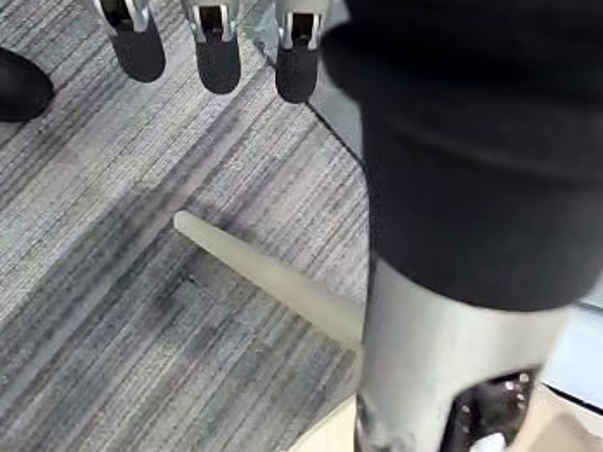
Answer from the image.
Input: For this image, determine the depth of the spot at <375, 347>. Report lengths in metres. Round it.
Output: 0.09 m
Input: From this vantage point, how far off is the spot at <432, 9>, in metres? Round it.
Output: 0.05 m
Input: Taking depth into account, what's the distance between the spot at <290, 231> and the spot at <87, 418>, in metres? Round it.
Output: 0.32 m
Input: Estimate depth: the spot at <25, 288>. Report lengths in metres. Round it.
Output: 0.56 m
Input: How far does the camera sit from the spot at <87, 418>, in metres? Round it.
Output: 0.59 m
